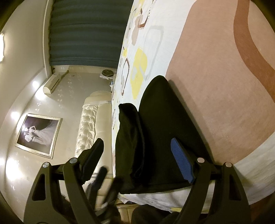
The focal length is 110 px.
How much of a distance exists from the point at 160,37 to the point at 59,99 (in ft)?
9.000

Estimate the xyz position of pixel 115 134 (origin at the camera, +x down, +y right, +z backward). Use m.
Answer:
(0.246, -0.233, -1.078)

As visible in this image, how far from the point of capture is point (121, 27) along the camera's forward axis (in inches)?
81.26

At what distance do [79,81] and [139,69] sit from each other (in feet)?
9.842

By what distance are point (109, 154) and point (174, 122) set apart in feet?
4.343

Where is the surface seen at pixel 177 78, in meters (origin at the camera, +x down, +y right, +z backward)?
(-0.052, 0.063, -0.154)

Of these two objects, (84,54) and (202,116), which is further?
(84,54)

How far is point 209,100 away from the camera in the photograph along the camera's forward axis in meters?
0.096

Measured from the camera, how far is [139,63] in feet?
1.214

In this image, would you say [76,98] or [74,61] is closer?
[76,98]

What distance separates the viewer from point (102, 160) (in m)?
1.179

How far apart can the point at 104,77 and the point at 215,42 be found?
9.565ft

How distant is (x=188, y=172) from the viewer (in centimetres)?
6.5

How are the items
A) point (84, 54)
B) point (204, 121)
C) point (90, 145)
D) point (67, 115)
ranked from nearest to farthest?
point (204, 121)
point (90, 145)
point (67, 115)
point (84, 54)

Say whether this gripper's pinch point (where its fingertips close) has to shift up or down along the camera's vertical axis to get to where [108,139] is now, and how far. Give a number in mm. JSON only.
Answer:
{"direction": "down", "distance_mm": 356}

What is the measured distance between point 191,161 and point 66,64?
377.0 cm

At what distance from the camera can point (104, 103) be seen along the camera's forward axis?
1.868 m

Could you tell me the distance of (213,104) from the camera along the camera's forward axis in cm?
8.9

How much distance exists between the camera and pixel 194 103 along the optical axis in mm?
119

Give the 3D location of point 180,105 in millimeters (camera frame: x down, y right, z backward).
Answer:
(-7, 55, -129)

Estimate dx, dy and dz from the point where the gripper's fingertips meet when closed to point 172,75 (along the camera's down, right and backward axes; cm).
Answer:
(-9.8, 5.8, -3.9)

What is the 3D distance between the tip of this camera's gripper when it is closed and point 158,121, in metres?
0.041

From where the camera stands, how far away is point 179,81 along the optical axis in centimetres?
15.0

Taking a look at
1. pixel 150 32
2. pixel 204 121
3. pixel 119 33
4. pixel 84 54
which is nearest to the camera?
pixel 204 121

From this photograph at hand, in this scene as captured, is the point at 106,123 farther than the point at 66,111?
No

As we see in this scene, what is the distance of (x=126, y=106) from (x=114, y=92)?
1.538m

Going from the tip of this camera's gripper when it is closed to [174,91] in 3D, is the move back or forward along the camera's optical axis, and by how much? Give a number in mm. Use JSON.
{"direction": "forward", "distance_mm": 34}
